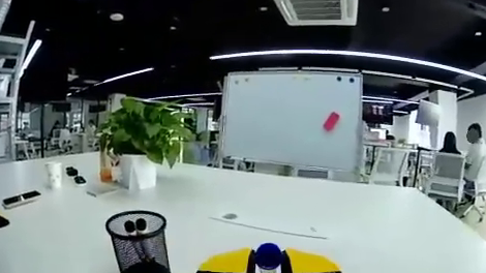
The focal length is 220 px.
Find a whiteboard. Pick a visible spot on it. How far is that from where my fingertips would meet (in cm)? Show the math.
Where the fingertips would meet: pixel (276, 241), depth ≈ 12.8 cm
Whiteboard: pixel (290, 121), depth ≈ 132.9 cm
Ahead = object depth - fingertip depth = 132.9 - 12.8 = 120.1 cm
Right of the fingertips ≈ 18.1 cm
Down from the fingertips ≈ -24.8 cm
Total distance = √(ahead² + right² + down²) = √(120.1² + 18.1² + (-24.8)²) = 124.0 cm
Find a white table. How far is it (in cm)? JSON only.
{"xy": [399, 261], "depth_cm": 31.9}
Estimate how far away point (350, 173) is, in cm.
122.2
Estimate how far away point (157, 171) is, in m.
1.026
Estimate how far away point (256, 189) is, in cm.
81.7
